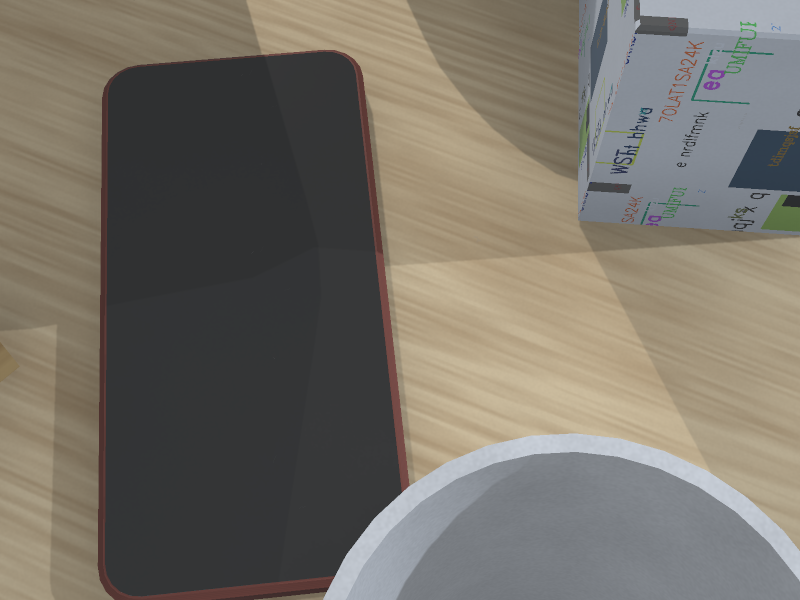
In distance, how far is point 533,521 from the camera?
0.20 metres

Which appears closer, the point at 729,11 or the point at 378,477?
the point at 729,11

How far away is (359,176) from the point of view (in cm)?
29.1

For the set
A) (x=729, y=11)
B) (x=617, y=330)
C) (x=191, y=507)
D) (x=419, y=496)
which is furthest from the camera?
(x=617, y=330)

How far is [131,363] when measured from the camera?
0.27m

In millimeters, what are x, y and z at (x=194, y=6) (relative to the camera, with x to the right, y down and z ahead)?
(-60, -86, 326)

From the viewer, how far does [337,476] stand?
0.26 meters

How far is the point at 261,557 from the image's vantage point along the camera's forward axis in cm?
24.9

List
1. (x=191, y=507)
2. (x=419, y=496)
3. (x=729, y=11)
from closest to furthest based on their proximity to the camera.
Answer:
1. (x=419, y=496)
2. (x=729, y=11)
3. (x=191, y=507)

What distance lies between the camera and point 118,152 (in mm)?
294

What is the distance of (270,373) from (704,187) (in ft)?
0.38

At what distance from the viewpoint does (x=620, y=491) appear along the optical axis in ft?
0.60

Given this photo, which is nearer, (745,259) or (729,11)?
(729,11)

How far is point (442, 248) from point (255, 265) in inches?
1.93

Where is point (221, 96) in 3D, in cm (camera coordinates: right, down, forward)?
(-4.8, -5.5, 30.2)

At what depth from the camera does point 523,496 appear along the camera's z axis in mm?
186

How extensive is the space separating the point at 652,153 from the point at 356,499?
0.349 feet

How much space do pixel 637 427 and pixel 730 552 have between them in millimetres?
95

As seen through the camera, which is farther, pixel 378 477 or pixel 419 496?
pixel 378 477

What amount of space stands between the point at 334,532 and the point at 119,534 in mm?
48

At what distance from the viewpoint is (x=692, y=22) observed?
0.23 m

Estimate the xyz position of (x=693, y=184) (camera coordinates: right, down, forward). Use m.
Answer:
(0.072, -0.028, 0.275)

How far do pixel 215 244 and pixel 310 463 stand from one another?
6.3cm
